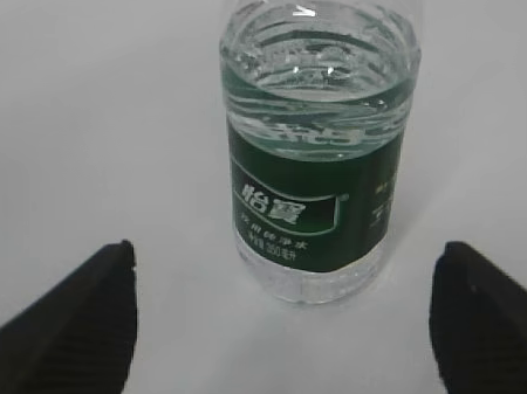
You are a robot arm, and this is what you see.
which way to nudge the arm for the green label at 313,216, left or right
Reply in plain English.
With respect to the fingers, the green label at 313,216 is located on the right.

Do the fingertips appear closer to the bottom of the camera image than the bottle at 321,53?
Yes.

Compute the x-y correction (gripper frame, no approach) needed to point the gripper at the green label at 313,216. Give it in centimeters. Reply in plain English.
The in-plane displacement from the gripper axis to the green label at 313,216 amounts to 1.1 centimeters to the right and 2.3 centimeters down.

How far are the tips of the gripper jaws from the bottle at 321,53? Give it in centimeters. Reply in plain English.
From the fingertips, the distance to the bottle at 321,53 comes to 5.8 centimeters.

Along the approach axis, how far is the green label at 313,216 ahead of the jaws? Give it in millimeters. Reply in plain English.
Along the gripper's pointing direction, the green label at 313,216 lies ahead of the fingertips by 55 millimeters.

